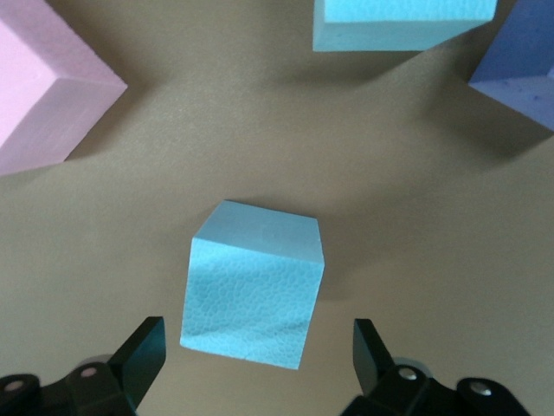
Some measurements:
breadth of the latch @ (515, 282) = Latch not visible
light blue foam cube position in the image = (254, 283)
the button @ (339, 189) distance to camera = Not visible
